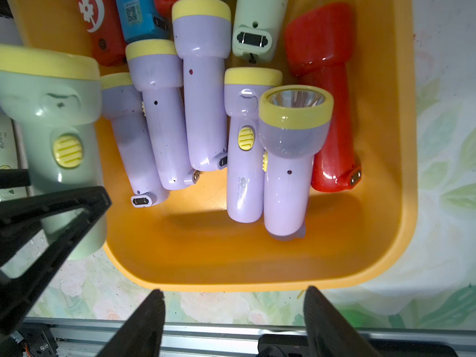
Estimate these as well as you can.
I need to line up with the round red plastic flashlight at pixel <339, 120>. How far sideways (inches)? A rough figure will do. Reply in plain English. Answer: Compared with the fingertips, the round red plastic flashlight at pixel <339, 120> sits off to the side by 3 inches right.
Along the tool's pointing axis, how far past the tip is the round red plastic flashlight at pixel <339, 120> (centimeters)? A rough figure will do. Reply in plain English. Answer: In the pointing direction, the distance still to close between the jaws and the round red plastic flashlight at pixel <339, 120> is 9 centimeters.
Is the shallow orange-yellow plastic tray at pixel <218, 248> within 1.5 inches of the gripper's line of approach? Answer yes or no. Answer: no
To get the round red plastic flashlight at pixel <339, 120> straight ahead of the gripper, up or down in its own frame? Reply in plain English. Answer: In the gripper's frame, the vertical direction toward the round red plastic flashlight at pixel <339, 120> is up.
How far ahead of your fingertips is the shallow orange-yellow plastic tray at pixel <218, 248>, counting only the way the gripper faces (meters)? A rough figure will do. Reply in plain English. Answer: Projected onto the approach axis, the distance from the fingertips to the shallow orange-yellow plastic tray at pixel <218, 248> comes to 0.10 meters.
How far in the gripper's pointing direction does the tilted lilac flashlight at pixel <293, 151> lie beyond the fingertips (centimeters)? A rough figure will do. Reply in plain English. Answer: The remaining forward travel before the fingers are even with the tilted lilac flashlight at pixel <293, 151> is 6 centimeters.
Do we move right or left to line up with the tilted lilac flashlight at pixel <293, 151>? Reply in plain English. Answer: Relative to the gripper, the tilted lilac flashlight at pixel <293, 151> is on the right.
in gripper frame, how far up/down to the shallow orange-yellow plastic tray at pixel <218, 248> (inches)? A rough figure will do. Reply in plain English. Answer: The up/down offset of the shallow orange-yellow plastic tray at pixel <218, 248> from the tool axis, in the end effector's frame, is 3 inches down.
